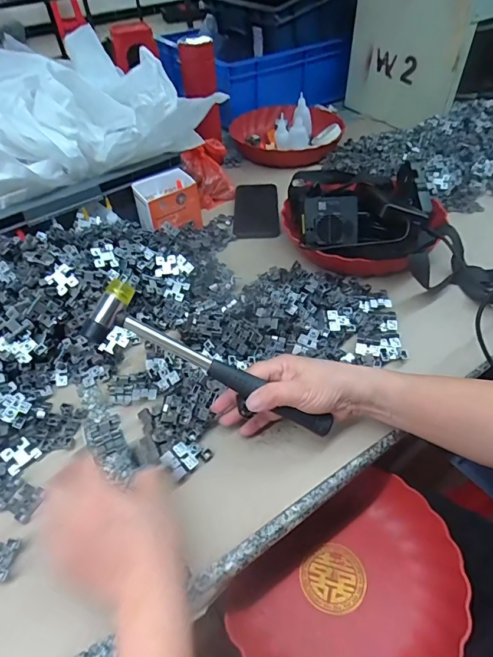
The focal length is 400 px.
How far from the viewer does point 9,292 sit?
0.460 metres

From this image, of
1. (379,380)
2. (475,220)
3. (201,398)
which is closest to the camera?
(379,380)

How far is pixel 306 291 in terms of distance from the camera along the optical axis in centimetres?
51.1

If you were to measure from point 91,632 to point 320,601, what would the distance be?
0.240 metres

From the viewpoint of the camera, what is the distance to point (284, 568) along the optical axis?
461mm

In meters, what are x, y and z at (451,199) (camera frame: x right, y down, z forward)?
(0.371, -0.233, 0.723)

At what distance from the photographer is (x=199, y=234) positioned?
2.073 ft

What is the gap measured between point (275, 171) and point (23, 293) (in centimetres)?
57.3

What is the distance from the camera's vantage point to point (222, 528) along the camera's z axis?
1.265 ft

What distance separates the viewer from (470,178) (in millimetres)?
751

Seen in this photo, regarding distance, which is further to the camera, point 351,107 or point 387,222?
point 351,107

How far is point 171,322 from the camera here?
535 millimetres

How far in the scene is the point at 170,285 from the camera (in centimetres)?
55.9

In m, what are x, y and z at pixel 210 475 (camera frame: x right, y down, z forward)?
(-0.036, 0.149, 0.405)

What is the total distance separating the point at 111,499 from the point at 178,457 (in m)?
0.103

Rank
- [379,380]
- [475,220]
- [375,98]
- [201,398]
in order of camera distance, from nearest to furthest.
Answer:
1. [379,380]
2. [201,398]
3. [475,220]
4. [375,98]

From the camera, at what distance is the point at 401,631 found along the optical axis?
398 millimetres

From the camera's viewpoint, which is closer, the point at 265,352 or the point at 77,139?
the point at 265,352

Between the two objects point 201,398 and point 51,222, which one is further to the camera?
point 51,222

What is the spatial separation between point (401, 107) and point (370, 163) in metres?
0.341

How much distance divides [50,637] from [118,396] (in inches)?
8.70

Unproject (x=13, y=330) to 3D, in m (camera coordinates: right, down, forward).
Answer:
(-0.263, 0.002, 0.451)

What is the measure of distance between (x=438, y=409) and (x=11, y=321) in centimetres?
45.8
